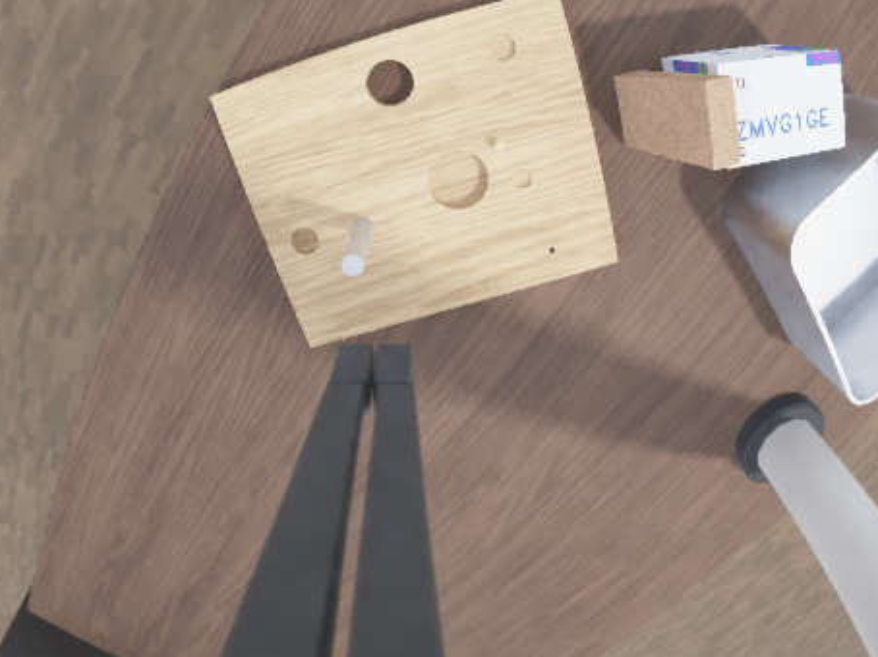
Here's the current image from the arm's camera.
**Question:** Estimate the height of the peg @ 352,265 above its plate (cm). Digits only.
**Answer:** 7

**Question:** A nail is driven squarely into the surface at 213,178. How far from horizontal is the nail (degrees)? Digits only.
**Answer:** 90

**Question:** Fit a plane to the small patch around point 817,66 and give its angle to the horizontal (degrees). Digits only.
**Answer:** 0

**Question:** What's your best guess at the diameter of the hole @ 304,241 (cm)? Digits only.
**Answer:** 2

